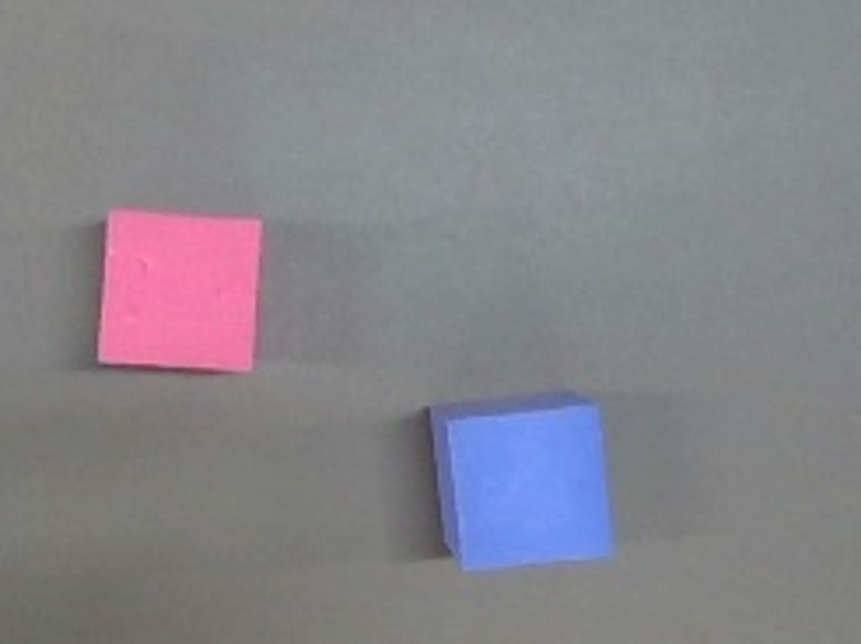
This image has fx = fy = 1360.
What gripper opening do I need for the pink block @ (180,267)?
Answer:
Approximately 58mm
In the real world, how wide is the purple block @ (523,460)?
Answer:
Approximately 63mm
What distance separates the purple block @ (523,460) from the camera?
Answer:
Approximately 523mm
How far is the pink block @ (180,267) from where the picture was taken?
Answer:
Approximately 519mm
